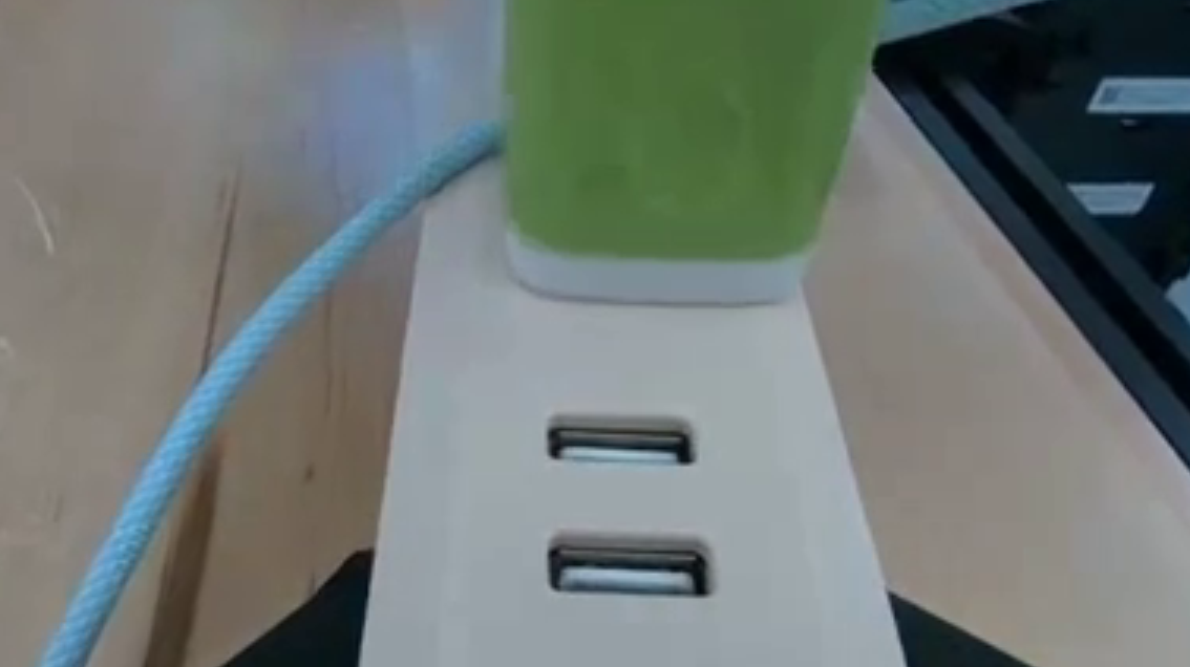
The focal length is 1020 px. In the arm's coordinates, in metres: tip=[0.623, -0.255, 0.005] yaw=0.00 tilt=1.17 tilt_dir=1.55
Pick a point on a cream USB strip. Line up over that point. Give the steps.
Cream USB strip: pixel (634, 624)
Spot straight below the gripper: (571, 623)
Gap right in the picture ≈ 0.001 m
Gap up in the picture ≈ -0.018 m
Picture right, in the arm's axes = (cos(yaw), sin(yaw)) = (cos(0.00), sin(0.00)) = (1.000, 0.000)
Picture up, in the arm's axes = (-sin(yaw), cos(yaw)) = (0.000, 1.000)
Move = gap right × picture right + gap up × picture up = 0.001 × (1.000, 0.000) + (-0.018) × (0.000, 1.000) = (0.001, -0.018) m
Target = tip + move = (0.623, -0.255) + (0.001, -0.018) = (0.624, -0.273) m
Distance to move = √(0.001² + (-0.018)²) = 0.018 m
Lined up to begin with (within 0.02 m)? 0.018 < 0.02, so yes
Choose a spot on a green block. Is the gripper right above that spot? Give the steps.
Green block: pixel (700, 61)
Spot straight below the gripper: (571, 623)
Gap right in the picture ≈ 0.008 m
Gap up in the picture ≈ 0.026 m
Picture right, in the arm's axes = (cos(yaw), sin(yaw)) = (cos(0.00), sin(0.00)) = (1.000, 0.000)
Picture up, in the arm's axes = (-sin(yaw), cos(yaw)) = (0.000, 1.000)
Move = gap right × picture right + gap up × picture up = 0.008 × (1.000, 0.000) + 0.026 × (0.000, 1.000) = (0.008, 0.026) m
Target = tip + move = (0.623, -0.255) + (0.008, 0.026) = (0.631, -0.229) m
Distance to move = √(0.008² + 0.026²) = 0.027 m
Lined up (within 0.02 m)? 0.027 ≥ 0.02, so no
